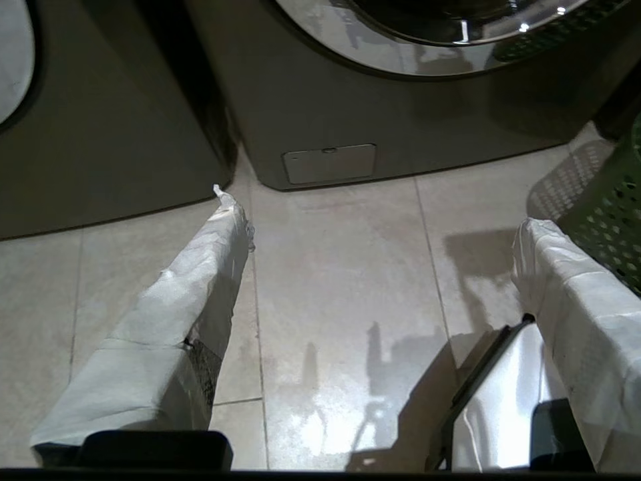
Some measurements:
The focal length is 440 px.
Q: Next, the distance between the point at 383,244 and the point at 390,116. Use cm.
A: 27.1 centimetres
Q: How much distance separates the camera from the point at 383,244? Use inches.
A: 34.2 inches
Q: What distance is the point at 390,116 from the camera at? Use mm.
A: 693 millimetres
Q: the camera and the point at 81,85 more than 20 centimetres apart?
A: Yes
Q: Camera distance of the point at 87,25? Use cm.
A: 47.9 centimetres
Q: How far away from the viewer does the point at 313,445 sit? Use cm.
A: 74.3 centimetres
